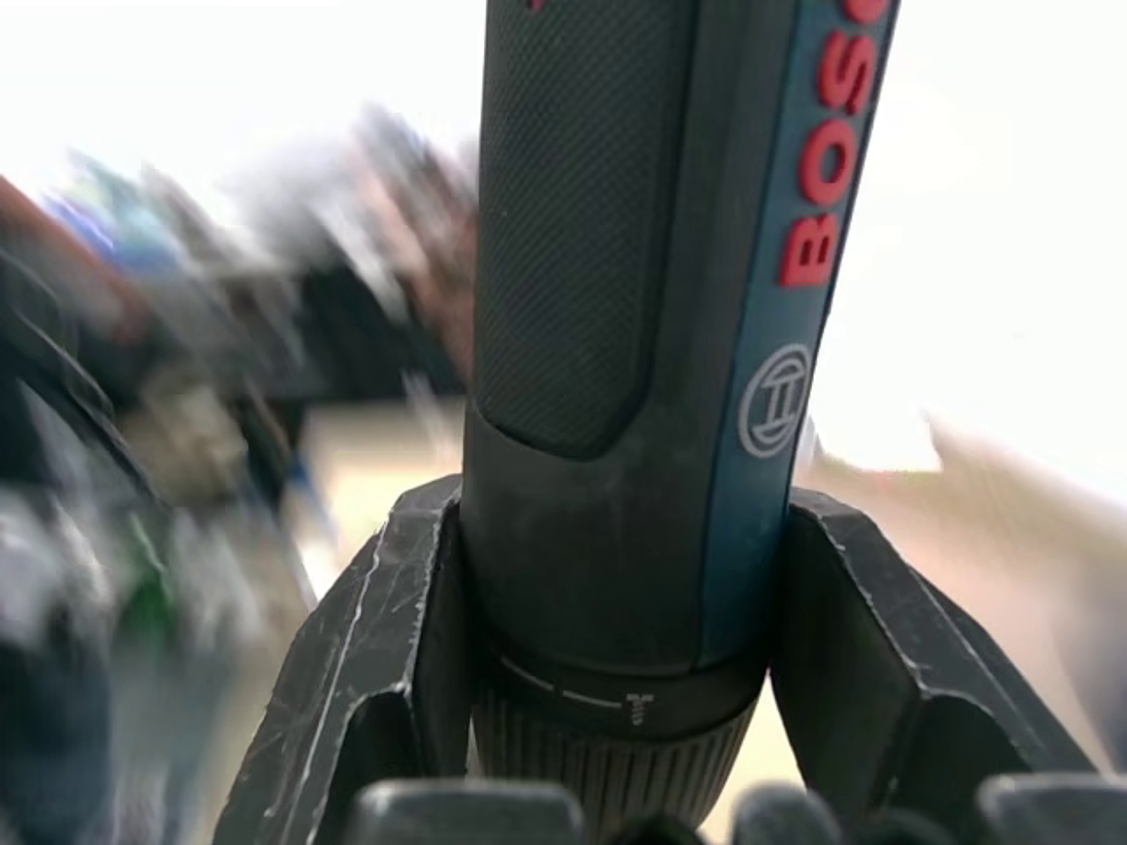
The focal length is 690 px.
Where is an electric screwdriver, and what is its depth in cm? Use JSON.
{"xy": [675, 141], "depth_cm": 5.3}
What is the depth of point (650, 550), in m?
0.064
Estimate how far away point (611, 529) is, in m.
0.064
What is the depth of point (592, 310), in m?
0.058
